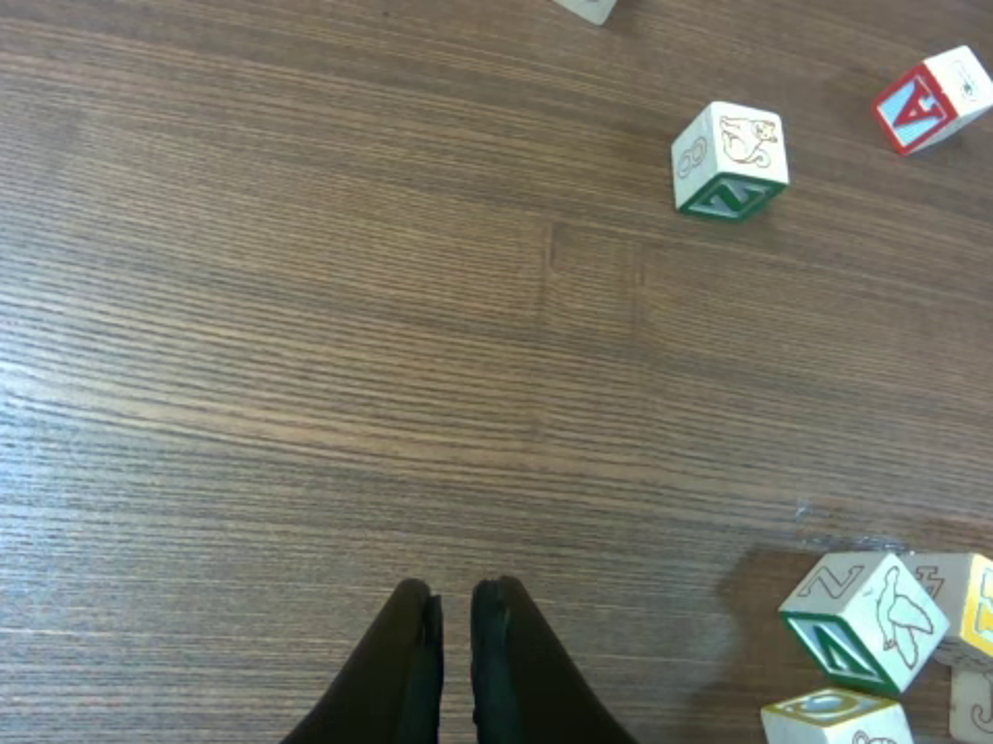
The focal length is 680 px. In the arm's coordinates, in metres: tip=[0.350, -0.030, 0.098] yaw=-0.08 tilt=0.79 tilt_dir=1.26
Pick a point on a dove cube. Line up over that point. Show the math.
Dove cube: pixel (863, 614)
Where the gripper would land: (374, 600)
Error right in the image ≈ 0.145 m
Error up in the image ≈ -0.002 m
Image right, in the arm's axes = (cos(yaw), sin(yaw)) = (cos(-0.08), sin(-0.08)) = (0.997, -0.080)
Image up, in the arm's axes = (-sin(yaw), cos(yaw)) = (0.080, 0.997)
Move = error right × image right + error up × image up = 0.145 × (0.997, -0.080) + (-0.002) × (0.080, 0.997) = (0.144, -0.014) m
Goal = tip + move = (0.350, -0.030) + (0.144, -0.014) = (0.494, -0.044) m
Length of the move = √(0.144² + (-0.014)²) = 0.145 m
Lined up to begin with (within 0.02 m)? 0.145 ≥ 0.02, so no
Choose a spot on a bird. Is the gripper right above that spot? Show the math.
Bird: pixel (904, 620)
Where the gripper would land: (374, 600)
Error right in the image ≈ 0.160 m
Error up in the image ≈ -0.004 m
Image right, in the arm's axes = (cos(yaw), sin(yaw)) = (cos(-0.08), sin(-0.08)) = (0.997, -0.080)
Image up, in the arm's axes = (-sin(yaw), cos(yaw)) = (0.080, 0.997)
Move = error right × image right + error up × image up = 0.160 × (0.997, -0.080) + (-0.004) × (0.080, 0.997) = (0.159, -0.017) m
Goal = tip + move = (0.350, -0.030) + (0.159, -0.017) = (0.509, -0.047) m
Length of the move = √(0.159² + (-0.017)²) = 0.160 m
Lined up (within 0.02 m)? 0.160 ≥ 0.02, so no
